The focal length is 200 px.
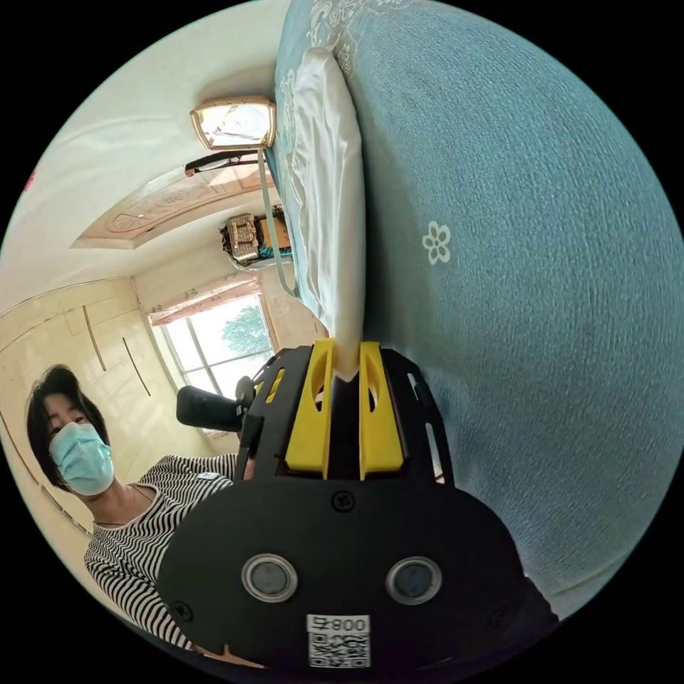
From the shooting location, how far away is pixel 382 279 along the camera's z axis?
6.80 inches

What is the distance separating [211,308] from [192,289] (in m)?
0.55

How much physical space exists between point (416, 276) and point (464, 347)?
2.29 inches

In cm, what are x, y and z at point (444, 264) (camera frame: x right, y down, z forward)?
(5.6, -4.6, 9.8)

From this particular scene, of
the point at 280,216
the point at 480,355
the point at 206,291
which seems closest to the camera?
the point at 480,355

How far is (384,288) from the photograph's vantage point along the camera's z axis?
17.4 centimetres

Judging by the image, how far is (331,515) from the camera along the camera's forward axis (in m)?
0.04

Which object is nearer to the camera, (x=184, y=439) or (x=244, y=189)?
(x=244, y=189)

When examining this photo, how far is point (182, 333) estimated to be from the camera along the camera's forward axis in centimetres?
343.9

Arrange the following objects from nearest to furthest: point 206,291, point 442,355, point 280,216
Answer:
point 442,355
point 280,216
point 206,291

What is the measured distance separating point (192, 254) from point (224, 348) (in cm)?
204.0

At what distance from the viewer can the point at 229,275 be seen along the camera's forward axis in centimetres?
319.2

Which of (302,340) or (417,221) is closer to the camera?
(417,221)

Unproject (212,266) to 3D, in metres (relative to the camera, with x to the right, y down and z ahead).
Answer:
(-2.426, -1.469, 3.017)

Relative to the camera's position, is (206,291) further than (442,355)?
Yes

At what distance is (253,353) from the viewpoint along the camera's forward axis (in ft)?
13.52

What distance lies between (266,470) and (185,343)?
194.38 inches

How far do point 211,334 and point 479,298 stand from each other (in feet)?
15.15

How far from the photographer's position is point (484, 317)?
0.08m

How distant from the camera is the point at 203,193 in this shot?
139.6 centimetres

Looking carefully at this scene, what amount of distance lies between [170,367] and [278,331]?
2.68 m

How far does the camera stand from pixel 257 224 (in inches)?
94.11

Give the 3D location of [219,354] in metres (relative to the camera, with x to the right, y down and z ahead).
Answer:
(-2.774, 0.180, 3.916)
